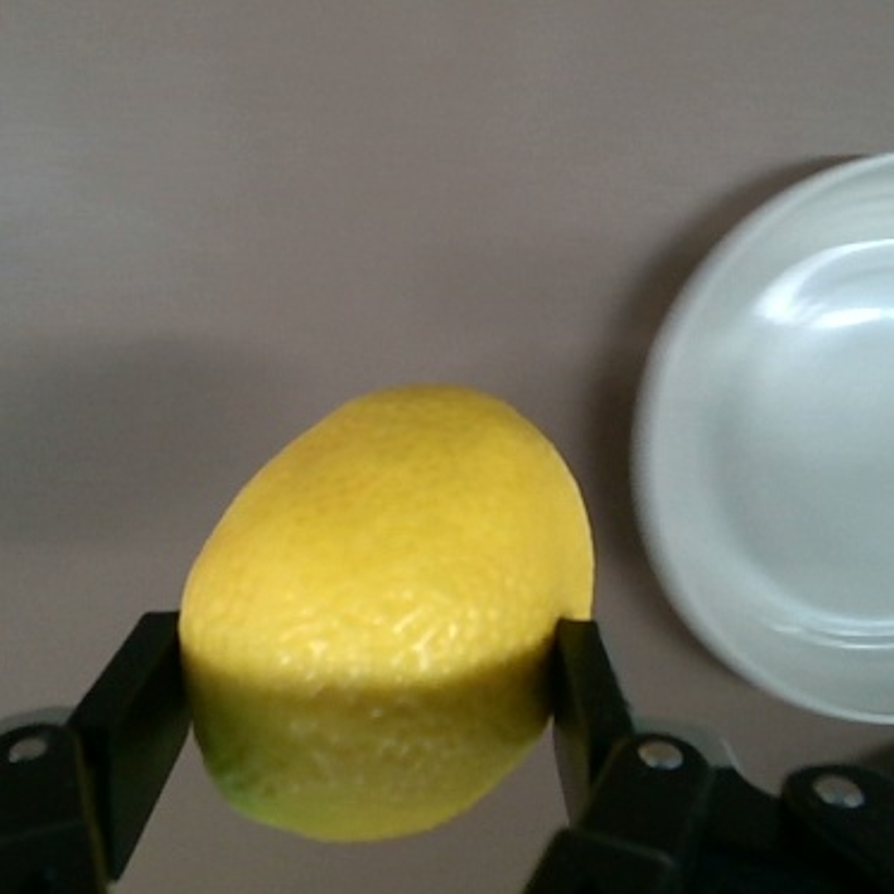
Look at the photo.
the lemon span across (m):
0.073
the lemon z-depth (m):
0.124
